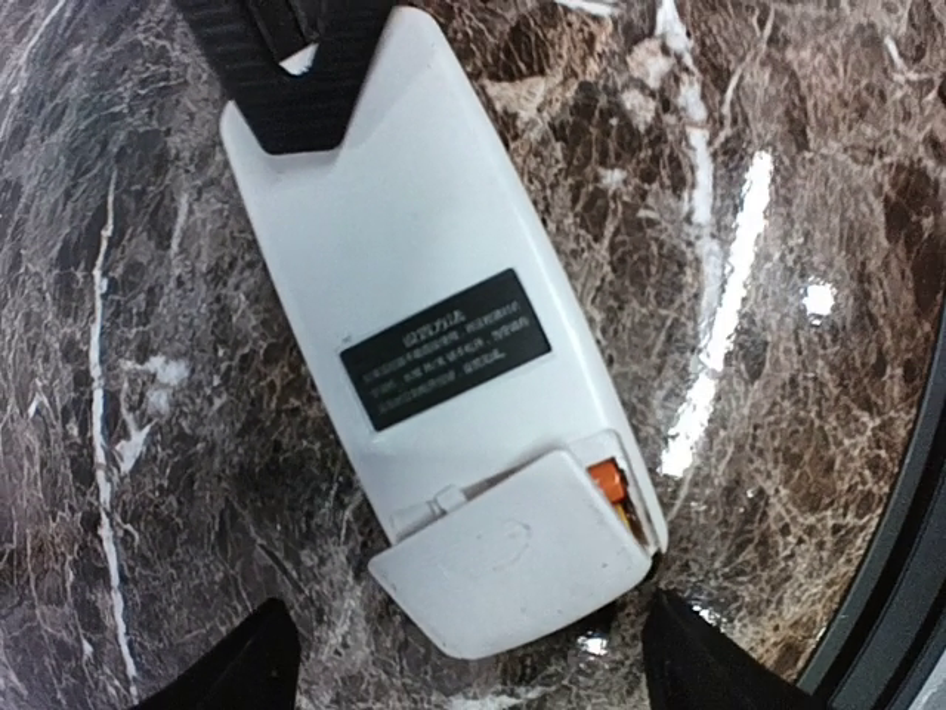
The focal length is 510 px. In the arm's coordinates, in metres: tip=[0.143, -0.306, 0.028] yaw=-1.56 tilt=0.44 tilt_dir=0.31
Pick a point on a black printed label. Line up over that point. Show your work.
Black printed label: pixel (478, 333)
Where the gripper would land: (473, 622)
Gap right in the picture: about 0.002 m
Gap up in the picture: about 0.058 m
Picture right, in the arm's axes = (cos(yaw), sin(yaw)) = (cos(-1.56), sin(-1.56)) = (0.011, -1.000)
Picture up, in the arm's axes = (-sin(yaw), cos(yaw)) = (1.000, 0.011)
Move = gap right * picture right + gap up * picture up = 0.002 * (0.011, -1.000) + 0.058 * (1.000, 0.011) = (0.058, -0.001) m
New position = tip + move = (0.143, -0.306) + (0.058, -0.001) = (0.201, -0.307) m
Length of the move = sqrt(0.058^2 + (-0.001)^2) = 0.058 m
Lined up already (within 0.02 m)? 0.058 >= 0.02, so no
